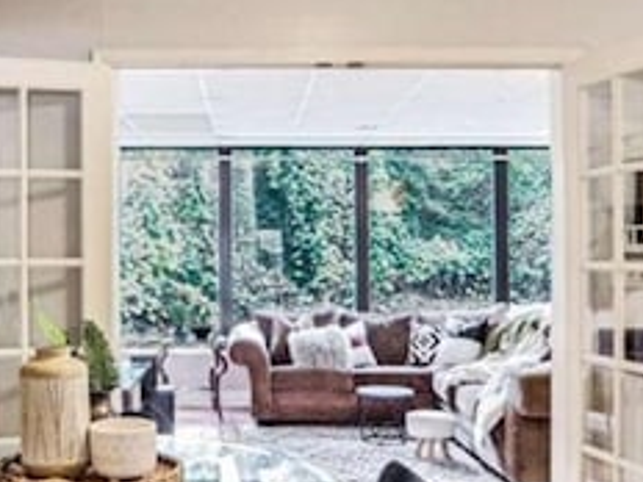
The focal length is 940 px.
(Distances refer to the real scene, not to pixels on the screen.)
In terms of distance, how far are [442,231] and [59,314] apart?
18.4 feet

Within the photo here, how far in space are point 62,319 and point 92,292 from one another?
18 centimetres

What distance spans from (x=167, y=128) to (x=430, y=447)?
327 centimetres

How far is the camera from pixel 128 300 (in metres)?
8.34

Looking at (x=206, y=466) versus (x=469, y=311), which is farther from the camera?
(x=469, y=311)

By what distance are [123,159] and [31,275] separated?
5.03 metres

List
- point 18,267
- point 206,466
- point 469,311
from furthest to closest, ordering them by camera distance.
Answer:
point 469,311, point 18,267, point 206,466

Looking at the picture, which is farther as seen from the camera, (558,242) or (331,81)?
(331,81)

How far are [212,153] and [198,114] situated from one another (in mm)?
1511

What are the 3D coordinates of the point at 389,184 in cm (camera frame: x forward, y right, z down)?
(863, 58, -51)

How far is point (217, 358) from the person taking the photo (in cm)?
754

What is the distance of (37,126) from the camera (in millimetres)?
3363

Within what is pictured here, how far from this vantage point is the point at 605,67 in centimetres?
344

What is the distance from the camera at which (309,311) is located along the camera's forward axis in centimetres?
816

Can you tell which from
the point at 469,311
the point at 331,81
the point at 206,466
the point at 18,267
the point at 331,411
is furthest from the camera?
the point at 469,311

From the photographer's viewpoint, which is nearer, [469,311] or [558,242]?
[558,242]

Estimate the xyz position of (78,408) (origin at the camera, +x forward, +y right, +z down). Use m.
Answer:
(2.00, -0.53, 0.37)

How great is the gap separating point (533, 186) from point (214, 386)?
342 centimetres

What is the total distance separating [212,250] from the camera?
8.44 meters

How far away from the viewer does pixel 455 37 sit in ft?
11.9

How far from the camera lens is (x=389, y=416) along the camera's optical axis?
23.0ft

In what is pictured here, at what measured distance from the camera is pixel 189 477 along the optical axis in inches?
86.9

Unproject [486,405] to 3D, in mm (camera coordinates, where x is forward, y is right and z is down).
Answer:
(5546, 921, 947)
